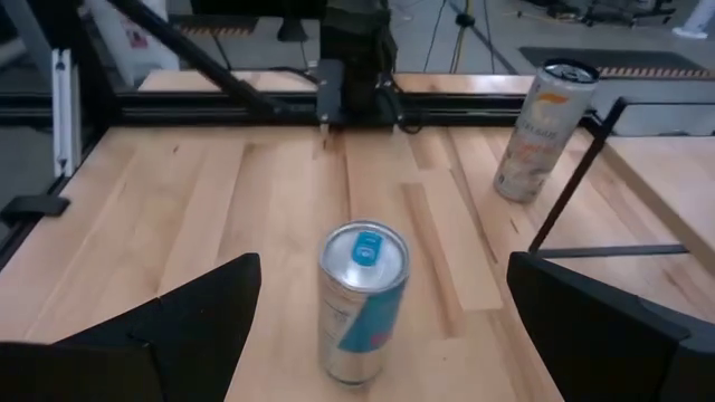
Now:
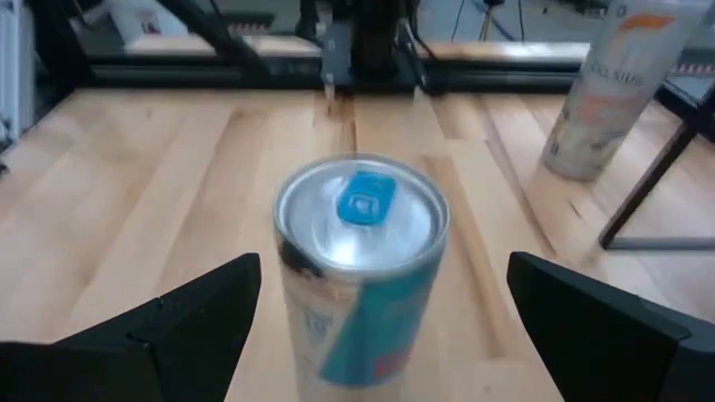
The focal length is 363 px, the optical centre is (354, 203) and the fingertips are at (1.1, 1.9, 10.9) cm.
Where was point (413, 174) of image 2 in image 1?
[393, 232]
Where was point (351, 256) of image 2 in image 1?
[359, 281]
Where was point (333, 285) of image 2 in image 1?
[350, 295]
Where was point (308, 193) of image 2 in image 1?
[336, 245]
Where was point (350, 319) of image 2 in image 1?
[360, 314]
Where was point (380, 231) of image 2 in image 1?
[374, 268]
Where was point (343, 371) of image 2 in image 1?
[352, 344]
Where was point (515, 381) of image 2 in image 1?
[464, 352]
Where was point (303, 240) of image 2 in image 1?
[333, 272]
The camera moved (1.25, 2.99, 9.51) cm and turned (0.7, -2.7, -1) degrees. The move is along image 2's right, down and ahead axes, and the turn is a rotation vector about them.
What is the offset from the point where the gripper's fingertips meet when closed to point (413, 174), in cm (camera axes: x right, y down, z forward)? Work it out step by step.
Match in image 1: (393, 232)
Lens distortion: small
Without the rotation = (393, 232) rotated by (-0.7, 2.7, 1) degrees = (410, 237)
Shift in y = 237 - 174 = 63 px
Pixels from centre = 237 - 203 = 34 px
Depth = (focal length * move down - pixels from centre * move ahead) / shift = (363 * 2.99 - 34 * 9.51) / 63 = (1085.37 - 323.34) / 63 = 762.03 / 63 = 12.1 cm
Right of the camera = (x - centre x) * depth / focal length = (413 - 354) * 12.1 / 363 = 2.0 cm
Down from the camera = (y - centre y) * depth / focal length = (174 - 203) * 12.1 / 363 = -1.0 cm
From the fingertips = (right, down, depth) - fingertips = (2.0, -1.0, 12.1) - (1.1, 1.9, 10.9) = (0.9, -2.9, 1.2) cm
Between the fingers? no
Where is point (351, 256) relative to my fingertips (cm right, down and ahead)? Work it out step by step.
Match in image 1: (359, 281)
Lens distortion: small
Without the rotation = (359, 281) rotated by (-0.7, 2.7, 1) degrees = (375, 286)
Shift in y = 286 - 256 = 30 px
Pixels from centre = 286 - 203 = 83 px
Depth = (focal length * move down - pixels from centre * move ahead) / shift = (363 * 2.99 - 83 * 9.51) / 30 = (1085.37 - 789.33) / 30 = 296.04 / 30 = 9.9 cm
Right of the camera = (x - centre x) * depth / focal length = (351 - 354) * 9.9 / 363 = -0.1 cm
Down from the camera = (y - centre y) * depth / focal length = (256 - 203) * 9.9 / 363 = 1.4 cm
From the fingertips = (right, down, depth) - fingertips = (-0.1, 1.4, 9.9) - (1.1, 1.9, 10.9) = (-1.2, -0.5, -1.0) cm
Between the fingers? yes
